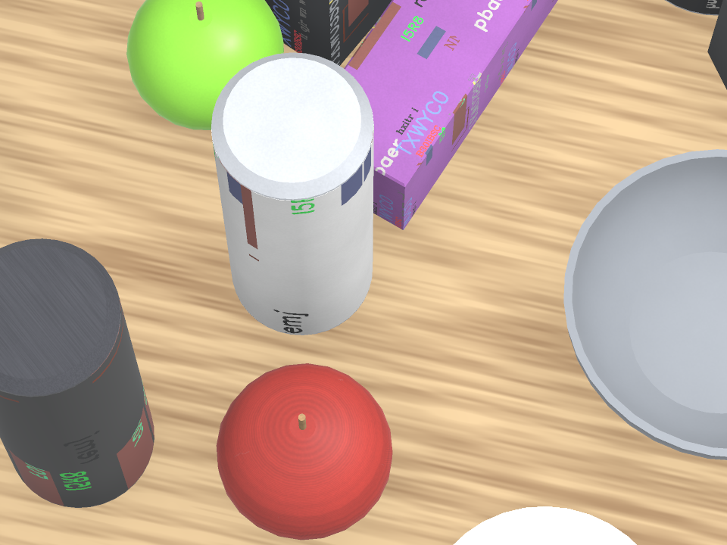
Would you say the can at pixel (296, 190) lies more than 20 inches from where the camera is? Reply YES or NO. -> YES
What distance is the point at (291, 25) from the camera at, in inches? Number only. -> 34.8
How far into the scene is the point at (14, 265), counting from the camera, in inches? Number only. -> 28.6
